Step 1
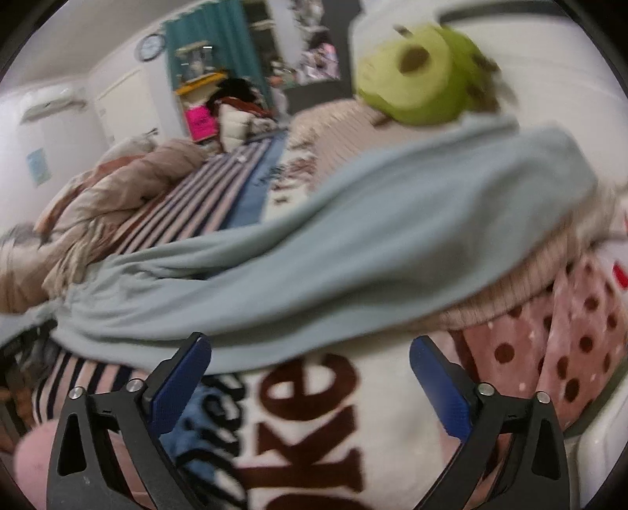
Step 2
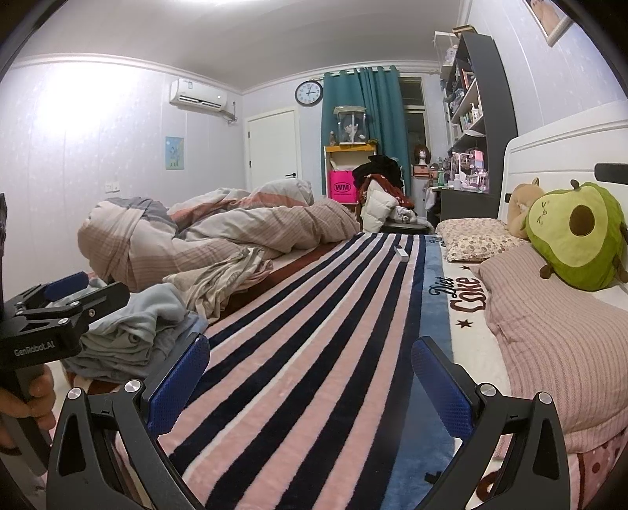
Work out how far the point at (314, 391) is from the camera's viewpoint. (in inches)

12.0 inches

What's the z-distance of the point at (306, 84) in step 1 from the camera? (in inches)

44.3 inches

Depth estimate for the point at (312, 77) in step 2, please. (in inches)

106.1 inches

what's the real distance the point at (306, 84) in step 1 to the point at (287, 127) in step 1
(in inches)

25.8 inches

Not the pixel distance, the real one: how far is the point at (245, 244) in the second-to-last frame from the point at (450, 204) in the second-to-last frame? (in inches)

8.7 inches

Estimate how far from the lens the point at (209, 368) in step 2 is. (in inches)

13.6 inches

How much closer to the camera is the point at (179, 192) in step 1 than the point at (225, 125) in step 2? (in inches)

88.0 inches

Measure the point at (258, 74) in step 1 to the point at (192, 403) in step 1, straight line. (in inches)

120.4 inches

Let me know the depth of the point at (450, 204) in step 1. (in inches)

6.1 inches

